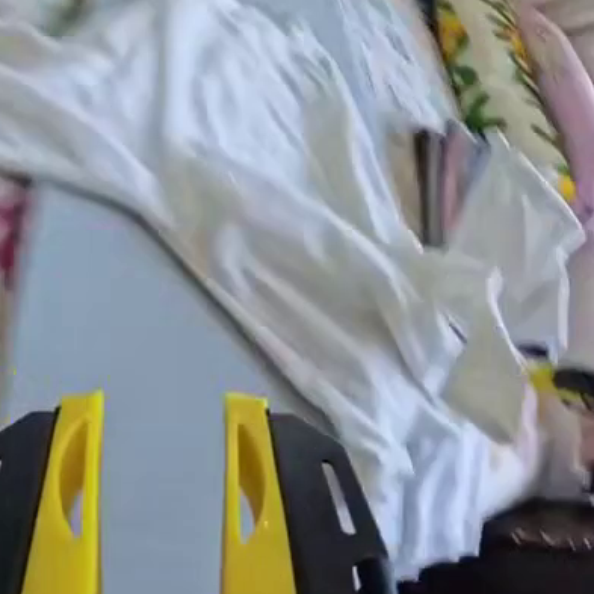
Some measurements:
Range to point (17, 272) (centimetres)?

22.8

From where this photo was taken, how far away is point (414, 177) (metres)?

0.761

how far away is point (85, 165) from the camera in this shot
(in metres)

0.285

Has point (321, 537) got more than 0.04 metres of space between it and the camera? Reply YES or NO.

YES

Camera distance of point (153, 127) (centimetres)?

34.4

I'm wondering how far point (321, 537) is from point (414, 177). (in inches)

30.0

